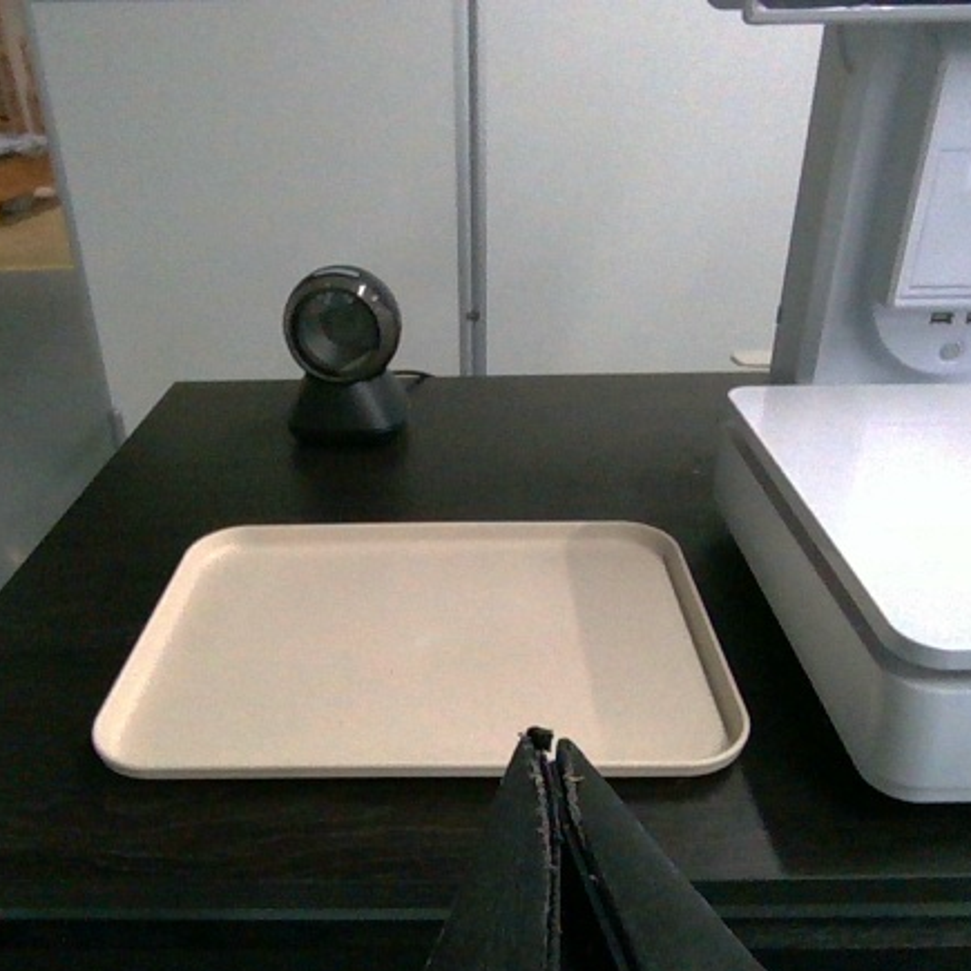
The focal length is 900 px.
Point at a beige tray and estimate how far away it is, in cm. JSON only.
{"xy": [304, 648], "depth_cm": 48.3}
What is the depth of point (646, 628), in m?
0.487
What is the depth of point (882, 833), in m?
0.362
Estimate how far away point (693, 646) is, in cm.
47.0
